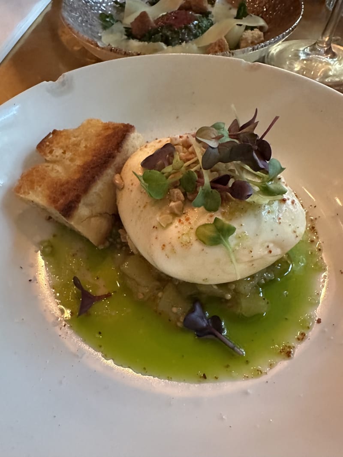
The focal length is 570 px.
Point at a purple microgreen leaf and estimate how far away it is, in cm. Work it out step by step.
Location: (208, 327)
Endpoints: (188, 312), (245, 353)
Apparent span = √((245 − 188)² + (353 − 312)²) = 70 px
Actual span ≈ 3.4 cm
Distance from the camera = focal length × actual span ÷ apparent span = 570 × 3.4 ÷ 70 = 27.7 cm
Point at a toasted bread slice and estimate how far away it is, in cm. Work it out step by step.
Location: (81, 175)
Endpoints: (56, 219), (110, 122)
Apparent span = √((110 − 56)² + (219 − 122)²) = 111 px
Actual span ≈ 5.8 cm
Distance from the camera = focal length × actual span ÷ apparent span = 570 × 5.8 ÷ 111 = 29.8 cm
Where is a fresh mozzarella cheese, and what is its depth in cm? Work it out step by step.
Location: (183, 239)
Endpoints: (120, 215), (293, 246)
Apparent span = √((293 − 120)² + (246 − 215)²) = 176 px
Actual span ≈ 8.3 cm
Distance from the camera = focal length × actual span ÷ apparent span = 570 × 8.3 ÷ 176 = 26.9 cm
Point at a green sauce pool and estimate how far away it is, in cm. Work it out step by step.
Location: (171, 341)
Endpoints: (56, 302), (308, 329)
Apparent span = √((308 − 56)² + (329 − 302)²) = 253 px
Actual span ≈ 12.7 cm
Distance from the camera = focal length × actual span ÷ apparent span = 570 × 12.7 ÷ 253 = 28.6 cm
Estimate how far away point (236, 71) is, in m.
0.332
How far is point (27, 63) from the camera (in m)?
0.397
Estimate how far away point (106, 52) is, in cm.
36.3
